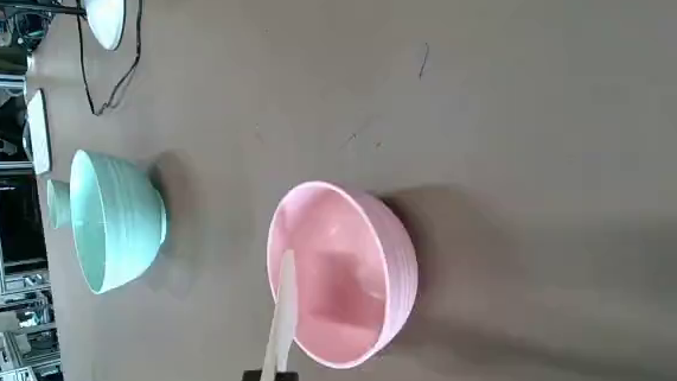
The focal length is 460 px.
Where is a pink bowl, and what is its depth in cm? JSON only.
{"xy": [357, 270], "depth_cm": 32.6}
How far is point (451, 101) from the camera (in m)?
0.267
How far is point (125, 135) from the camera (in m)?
0.766
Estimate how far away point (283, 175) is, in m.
0.412
